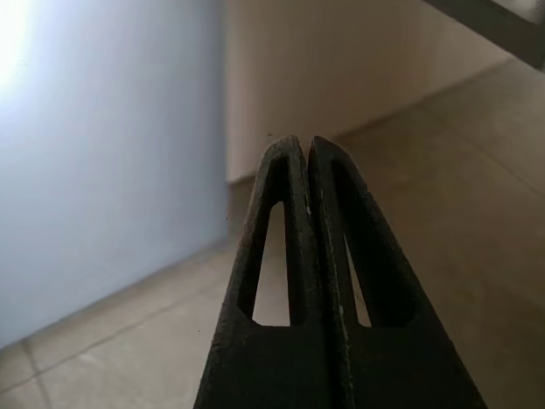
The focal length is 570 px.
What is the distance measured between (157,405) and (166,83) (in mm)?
576

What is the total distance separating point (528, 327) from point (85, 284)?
89.2 cm

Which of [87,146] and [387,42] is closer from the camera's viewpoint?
[87,146]

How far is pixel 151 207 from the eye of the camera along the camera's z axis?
1.03 metres

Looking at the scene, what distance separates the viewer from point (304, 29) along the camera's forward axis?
107.4 cm

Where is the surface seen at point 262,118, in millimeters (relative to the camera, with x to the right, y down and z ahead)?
(-21, -180, 1171)

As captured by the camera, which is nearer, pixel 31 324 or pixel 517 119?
pixel 31 324

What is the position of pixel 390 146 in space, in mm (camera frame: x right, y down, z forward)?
(318, -159, 1533)

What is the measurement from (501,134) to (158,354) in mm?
1101

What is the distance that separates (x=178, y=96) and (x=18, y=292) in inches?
17.55

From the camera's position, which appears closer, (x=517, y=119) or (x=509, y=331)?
(x=509, y=331)

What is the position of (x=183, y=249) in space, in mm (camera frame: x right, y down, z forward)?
(-184, 90, 1164)

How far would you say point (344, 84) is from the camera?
1.25 m

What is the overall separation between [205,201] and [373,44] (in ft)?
1.66

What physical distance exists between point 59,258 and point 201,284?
12.86 inches

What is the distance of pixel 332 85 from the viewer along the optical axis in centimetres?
123.2

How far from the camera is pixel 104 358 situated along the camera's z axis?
108.6 cm

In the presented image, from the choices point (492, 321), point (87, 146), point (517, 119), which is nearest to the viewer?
point (87, 146)

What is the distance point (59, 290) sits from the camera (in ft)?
3.39

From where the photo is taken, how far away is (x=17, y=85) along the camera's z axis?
72.9cm

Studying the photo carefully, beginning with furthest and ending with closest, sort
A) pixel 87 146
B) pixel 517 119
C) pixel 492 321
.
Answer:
pixel 517 119, pixel 492 321, pixel 87 146

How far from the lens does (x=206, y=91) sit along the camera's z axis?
924 millimetres

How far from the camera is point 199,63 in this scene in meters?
0.88
